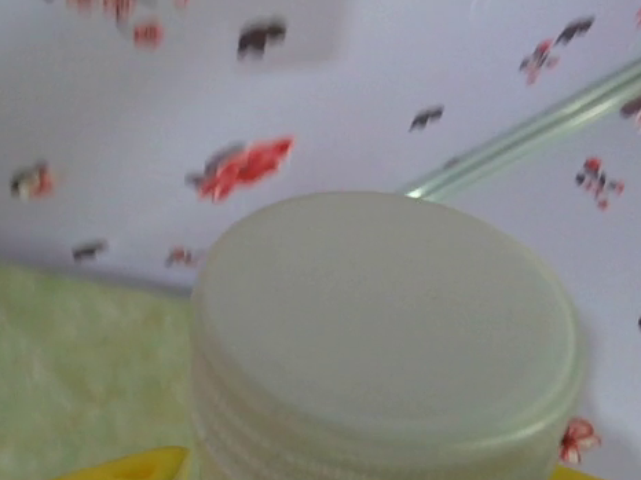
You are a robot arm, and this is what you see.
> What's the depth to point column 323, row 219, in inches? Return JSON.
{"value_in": 3}
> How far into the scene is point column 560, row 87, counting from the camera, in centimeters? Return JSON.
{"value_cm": 70}
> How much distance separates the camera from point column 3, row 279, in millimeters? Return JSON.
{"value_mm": 504}
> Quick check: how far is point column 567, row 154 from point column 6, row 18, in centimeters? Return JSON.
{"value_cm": 67}
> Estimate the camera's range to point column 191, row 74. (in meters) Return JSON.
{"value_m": 0.43}
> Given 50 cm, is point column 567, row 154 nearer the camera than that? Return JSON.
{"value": false}
